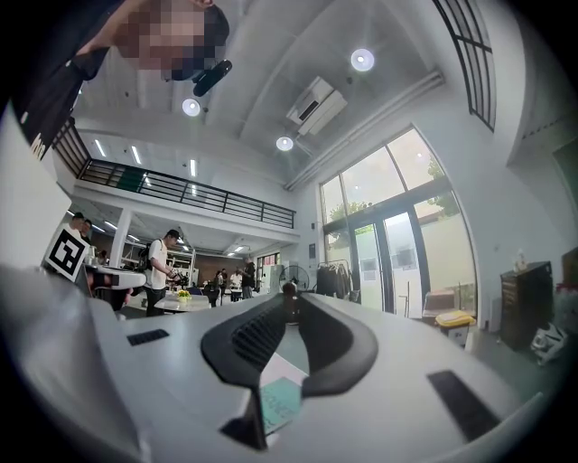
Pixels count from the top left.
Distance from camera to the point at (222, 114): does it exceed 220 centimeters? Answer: yes
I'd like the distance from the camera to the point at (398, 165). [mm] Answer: 2615 millimeters
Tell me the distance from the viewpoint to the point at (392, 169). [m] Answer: 2.752 meters
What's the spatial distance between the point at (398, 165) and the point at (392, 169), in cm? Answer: 19.2 centimeters
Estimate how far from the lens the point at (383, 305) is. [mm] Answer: 2390 millimeters
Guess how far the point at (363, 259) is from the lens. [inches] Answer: 120.6 inches
